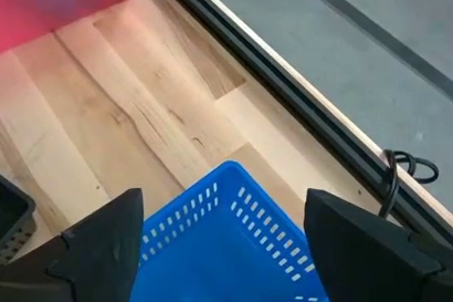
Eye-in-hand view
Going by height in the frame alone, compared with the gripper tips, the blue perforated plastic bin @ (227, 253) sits lower.
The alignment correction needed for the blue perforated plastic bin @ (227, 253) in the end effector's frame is 1.3 cm right and 12.5 cm down.
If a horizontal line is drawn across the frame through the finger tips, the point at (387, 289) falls below it.
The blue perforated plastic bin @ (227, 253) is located 19.0 cm from the end effector's fingertips.
